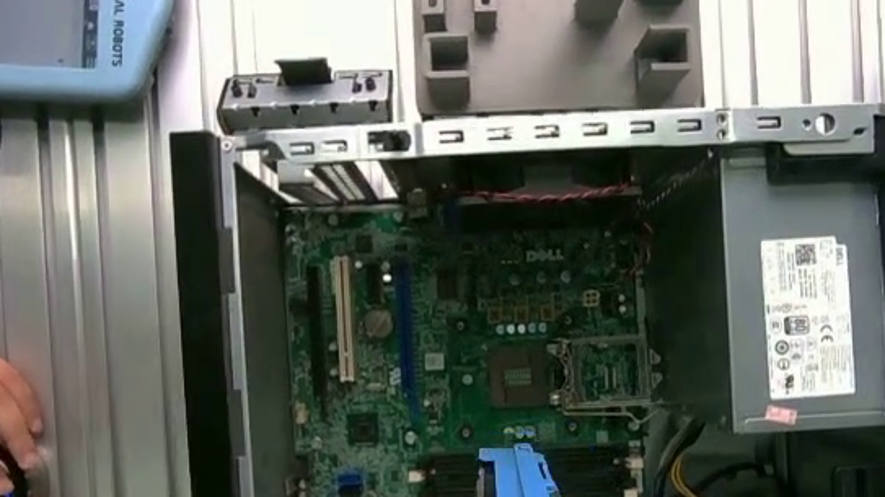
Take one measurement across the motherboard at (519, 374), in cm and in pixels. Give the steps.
Real size ~ 24.8 cm
Edges: (292, 381), (654, 370)
Size in pixels = sqrt((654 - 292)**2 + (381 - 370)**2) = 362 px
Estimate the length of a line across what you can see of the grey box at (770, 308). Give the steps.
Real size ~ 13.5 cm
Edges: (762, 154), (777, 431)
Size in pixels = sqrt((777 - 762)**2 + (431 - 154)**2) = 277 px
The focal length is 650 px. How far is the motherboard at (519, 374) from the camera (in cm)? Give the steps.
Depth = focal length * real size / size in pixels = 650 * 24.8 / 362 = 44.5 cm
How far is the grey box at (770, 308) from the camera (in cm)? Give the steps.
Depth = focal length * real size / size in pixels = 650 * 13.5 / 277 = 31.7 cm
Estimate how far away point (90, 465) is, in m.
0.466
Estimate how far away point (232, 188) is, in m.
0.299
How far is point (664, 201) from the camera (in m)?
0.403
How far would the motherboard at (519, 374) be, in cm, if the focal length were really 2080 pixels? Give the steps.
Depth = focal length * real size / size in pixels = 2080 * 24.8 / 362 = 142.5 cm
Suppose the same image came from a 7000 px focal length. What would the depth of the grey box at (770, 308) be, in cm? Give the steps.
Depth = focal length * real size / size in pixels = 7000 * 13.5 / 277 = 341.2 cm
